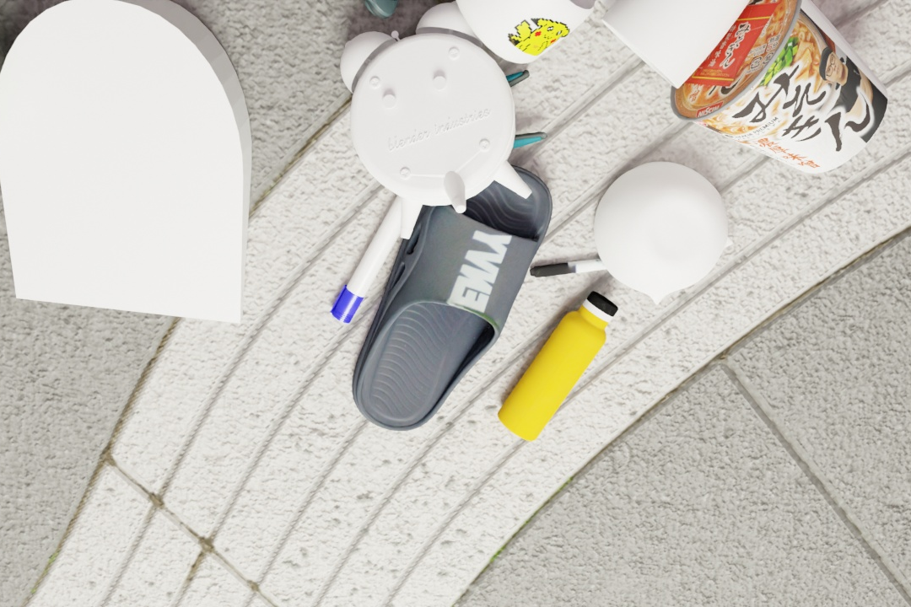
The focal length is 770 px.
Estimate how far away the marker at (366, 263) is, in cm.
67.0
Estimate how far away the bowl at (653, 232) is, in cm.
65.2
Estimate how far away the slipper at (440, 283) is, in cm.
65.7
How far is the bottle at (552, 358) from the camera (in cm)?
69.7
